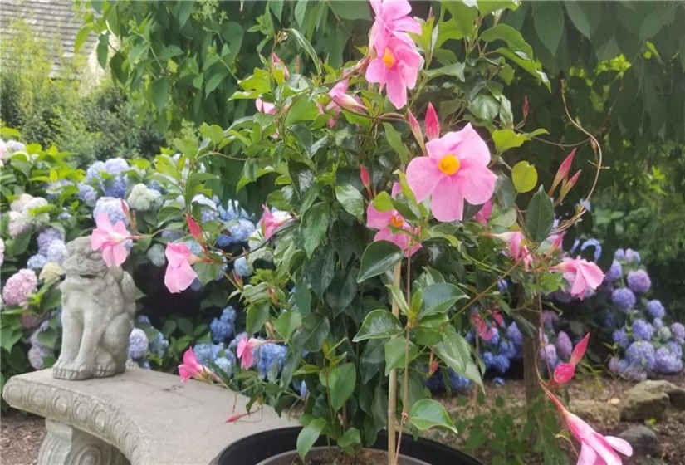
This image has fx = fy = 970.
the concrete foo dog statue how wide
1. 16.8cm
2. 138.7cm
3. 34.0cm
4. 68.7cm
1
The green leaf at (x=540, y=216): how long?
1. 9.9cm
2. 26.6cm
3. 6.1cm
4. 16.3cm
3
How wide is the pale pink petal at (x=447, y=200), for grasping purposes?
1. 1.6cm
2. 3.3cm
2
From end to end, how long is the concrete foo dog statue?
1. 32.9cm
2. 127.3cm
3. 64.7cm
1
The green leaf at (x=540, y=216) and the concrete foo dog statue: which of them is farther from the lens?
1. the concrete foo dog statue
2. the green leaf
1
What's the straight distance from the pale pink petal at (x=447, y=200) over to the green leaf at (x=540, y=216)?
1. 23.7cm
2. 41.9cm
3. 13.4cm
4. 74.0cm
3
